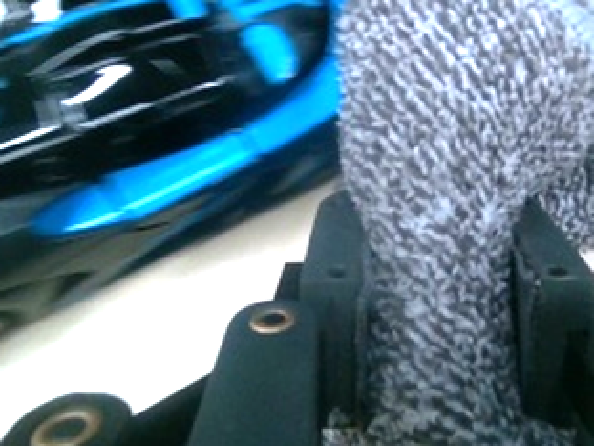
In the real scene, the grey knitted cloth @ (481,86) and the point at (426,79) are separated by 0.8 cm, point to point.
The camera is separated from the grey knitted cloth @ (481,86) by 7.5 cm.
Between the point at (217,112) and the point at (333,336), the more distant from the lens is the point at (217,112).
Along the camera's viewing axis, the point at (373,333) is 7.8 cm out.
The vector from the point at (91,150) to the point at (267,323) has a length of 4.7 cm.
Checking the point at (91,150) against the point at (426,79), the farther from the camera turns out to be the point at (91,150).
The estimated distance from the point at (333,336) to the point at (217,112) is 5.1 cm.
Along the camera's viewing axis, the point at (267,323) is 7.1 cm out.
